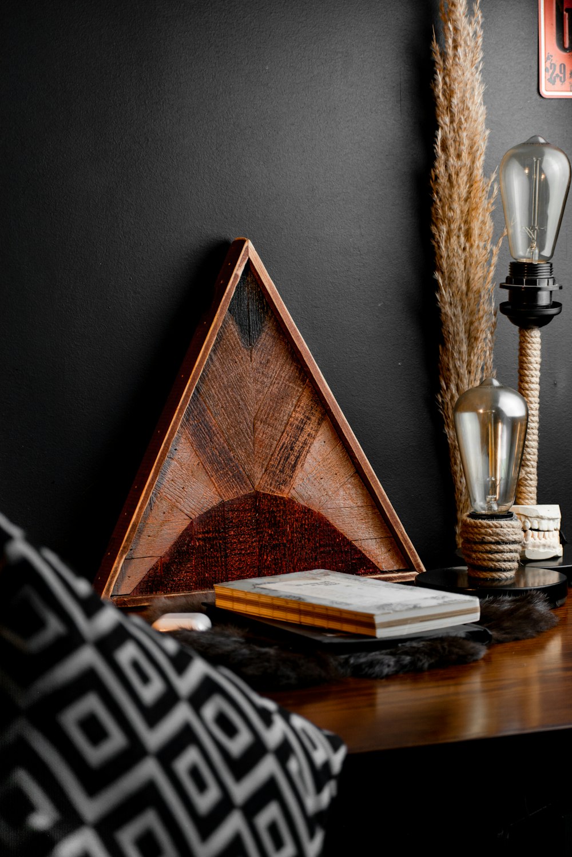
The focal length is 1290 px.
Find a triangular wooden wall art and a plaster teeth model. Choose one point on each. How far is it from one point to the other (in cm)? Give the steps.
Triangular wooden wall art: pixel (251, 464), depth ~ 124.1 cm
Plaster teeth model: pixel (539, 531), depth ~ 118.6 cm
Gap across the image ~ 27.2 cm
Depth gap = 124.1 - 118.6 = 5.5 cm
Distance = sqrt(gap across the image**2 + depth gap**2) = sqrt(27.2**2 + 5.5**2) = 27.8 cm
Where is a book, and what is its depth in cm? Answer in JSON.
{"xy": [337, 639], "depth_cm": 96.1}
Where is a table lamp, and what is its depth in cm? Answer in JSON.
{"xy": [491, 476], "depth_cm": 115.4}
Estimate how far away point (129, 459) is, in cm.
123.1
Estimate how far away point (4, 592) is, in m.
0.708
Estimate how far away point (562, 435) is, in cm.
142.4
